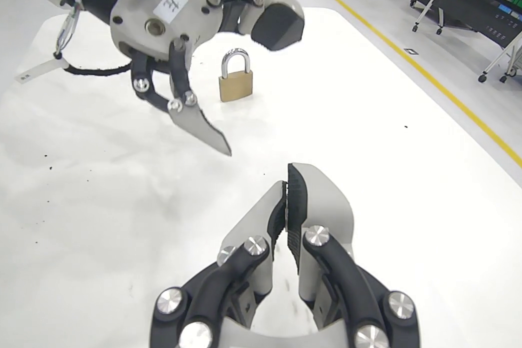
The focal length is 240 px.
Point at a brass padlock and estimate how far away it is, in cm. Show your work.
Pixel: (236, 79)
Opposite edges: (235, 47), (235, 100)
Apparent span = 100 - 47 = 53 px
Real span ≈ 6.2 cm
Depth = focal length · real span / apparent span = 240 · 6.2 / 53 = 28.1 cm
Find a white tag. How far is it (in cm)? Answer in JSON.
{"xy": [37, 72], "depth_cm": 30.0}
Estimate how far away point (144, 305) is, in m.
0.165
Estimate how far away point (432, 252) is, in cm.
20.3
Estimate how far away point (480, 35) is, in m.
2.900
